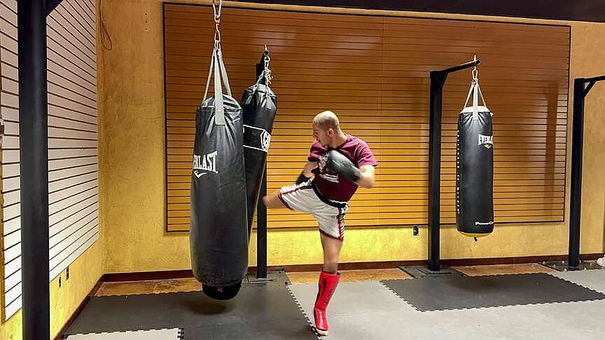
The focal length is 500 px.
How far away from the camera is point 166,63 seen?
5.06 metres

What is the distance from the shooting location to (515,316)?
4074 millimetres

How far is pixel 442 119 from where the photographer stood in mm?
5645

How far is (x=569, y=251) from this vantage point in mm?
5770

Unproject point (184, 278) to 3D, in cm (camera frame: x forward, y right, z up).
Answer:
(523, -124, -114)

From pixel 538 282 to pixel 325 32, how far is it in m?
3.42

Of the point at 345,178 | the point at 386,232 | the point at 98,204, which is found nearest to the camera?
the point at 345,178

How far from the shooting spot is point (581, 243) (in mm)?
6133

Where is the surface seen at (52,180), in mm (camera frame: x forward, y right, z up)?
(3396, -1707, -70)

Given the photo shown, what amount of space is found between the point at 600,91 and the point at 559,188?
50.5 inches

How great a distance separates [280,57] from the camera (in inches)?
208

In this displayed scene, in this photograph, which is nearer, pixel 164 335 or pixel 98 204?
pixel 164 335

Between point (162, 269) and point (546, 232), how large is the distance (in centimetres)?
452

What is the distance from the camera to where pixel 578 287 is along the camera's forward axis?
4.91 metres

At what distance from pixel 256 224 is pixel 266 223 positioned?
11cm

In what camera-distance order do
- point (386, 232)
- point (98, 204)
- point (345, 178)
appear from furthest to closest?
point (386, 232) → point (98, 204) → point (345, 178)

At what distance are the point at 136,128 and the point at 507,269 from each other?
4.39 meters

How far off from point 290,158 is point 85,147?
2060 mm

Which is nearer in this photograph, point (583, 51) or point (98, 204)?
point (98, 204)

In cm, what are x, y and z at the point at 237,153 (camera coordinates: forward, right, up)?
(267, -35, 9)

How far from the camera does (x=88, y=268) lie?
4.46m

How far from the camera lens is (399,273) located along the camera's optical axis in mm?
5496

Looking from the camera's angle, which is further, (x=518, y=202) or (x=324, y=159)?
(x=518, y=202)
